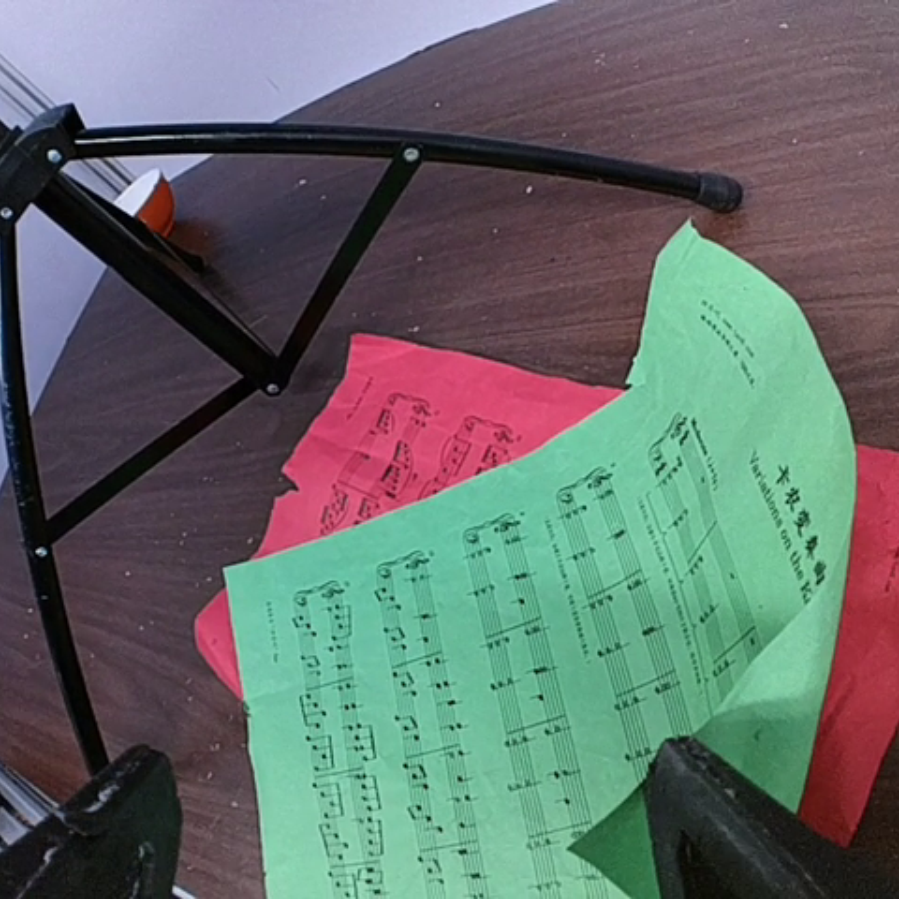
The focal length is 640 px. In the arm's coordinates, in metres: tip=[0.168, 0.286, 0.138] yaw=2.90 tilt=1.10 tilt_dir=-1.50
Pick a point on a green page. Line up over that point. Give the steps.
Green page: pixel (471, 669)
Going straight down, the gripper lands at: (611, 791)
Gap right in the image: about -0.051 m
Gap up in the image: about 0.053 m
Image right, in the arm's axes = (cos(yaw), sin(yaw)) = (cos(2.90), sin(2.90)) = (-0.971, 0.239)
Image up, in the arm's axes = (-sin(yaw), cos(yaw)) = (-0.239, -0.971)
Move = gap right * image right + gap up * image up = -0.051 * (-0.971, 0.239) + 0.053 * (-0.239, -0.971) = (0.037, -0.064) m
New position = tip + move = (0.168, 0.286) + (0.037, -0.064) = (0.205, 0.222) m
Distance to move = sqrt(0.037^2 + (-0.064)^2) = 0.074 m
Lined up before moving (within 0.02 m)? 0.074 >= 0.02, so no
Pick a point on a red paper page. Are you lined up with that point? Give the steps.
Red paper page: pixel (420, 420)
Going straight down, the gripper lands at: (611, 791)
Gap right in the image: about -0.066 m
Gap up in the image: about 0.174 m
Image right, in the arm's axes = (cos(yaw), sin(yaw)) = (cos(2.90), sin(2.90)) = (-0.971, 0.239)
Image up, in the arm's axes = (-sin(yaw), cos(yaw)) = (-0.239, -0.971)
Move = gap right * image right + gap up * image up = -0.066 * (-0.971, 0.239) + 0.174 * (-0.239, -0.971) = (0.023, -0.185) m
New position = tip + move = (0.168, 0.286) + (0.023, -0.185) = (0.191, 0.101) m
Distance to move = sqrt(0.023^2 + (-0.185)^2) = 0.186 m
Lined up (within 0.02 m)? 0.186 >= 0.02, so no
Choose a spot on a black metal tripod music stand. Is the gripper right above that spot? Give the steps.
Black metal tripod music stand: pixel (25, 158)
Going straight down, the gripper lands at: (611, 791)
Gap right in the image: about -0.130 m
Gap up in the image: about 0.212 m
Image right, in the arm's axes = (cos(yaw), sin(yaw)) = (cos(2.90), sin(2.90)) = (-0.971, 0.239)
Image up, in the arm's axes = (-sin(yaw), cos(yaw)) = (-0.239, -0.971)
Move = gap right * image right + gap up * image up = -0.130 * (-0.971, 0.239) + 0.212 * (-0.239, -0.971) = (0.076, -0.237) m
New position = tip + move = (0.168, 0.286) + (0.076, -0.237) = (0.244, 0.049) m
Distance to move = sqrt(0.076^2 + (-0.237)^2) = 0.249 m
Lined up (within 0.02 m)? 0.249 >= 0.02, so no
